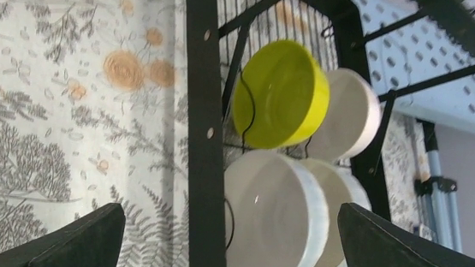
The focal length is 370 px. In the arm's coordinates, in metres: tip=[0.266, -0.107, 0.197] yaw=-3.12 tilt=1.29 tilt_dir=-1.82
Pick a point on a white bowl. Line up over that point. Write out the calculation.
White bowl: pixel (273, 193)
Going straight down, the gripper lands at: (75, 239)
Offset right in the picture ≈ 0.135 m
Offset up in the picture ≈ 0.042 m
Picture right, in the arm's axes = (cos(yaw), sin(yaw)) = (cos(-3.12), sin(-3.12)) = (-1.000, -0.022)
Picture up, in the arm's axes = (-sin(yaw), cos(yaw)) = (0.022, -1.000)
Move = offset right × picture right + offset up × picture up = 0.135 × (-1.000, -0.022) + 0.042 × (0.022, -1.000) = (-0.134, -0.045) m
Target = tip + move = (0.266, -0.107) + (-0.134, -0.045) = (0.132, -0.152) m
Distance to move = √((-0.134)² + (-0.045)²) = 0.141 m
Already lined up (within 0.02 m)? 0.141 ≥ 0.02, so no
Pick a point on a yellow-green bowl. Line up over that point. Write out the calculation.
Yellow-green bowl: pixel (283, 78)
Going straight down, the gripper lands at: (75, 239)
Offset right in the picture ≈ 0.169 m
Offset up in the picture ≈ 0.174 m
Picture right, in the arm's axes = (cos(yaw), sin(yaw)) = (cos(-3.12), sin(-3.12)) = (-1.000, -0.022)
Picture up, in the arm's axes = (-sin(yaw), cos(yaw)) = (0.022, -1.000)
Move = offset right × picture right + offset up × picture up = 0.169 × (-1.000, -0.022) + 0.174 × (0.022, -1.000) = (-0.165, -0.178) m
Target = tip + move = (0.266, -0.107) + (-0.165, -0.178) = (0.101, -0.285) m
Distance to move = √((-0.165)² + (-0.178)²) = 0.243 m
Already lined up (within 0.02 m)? 0.243 ≥ 0.02, so no
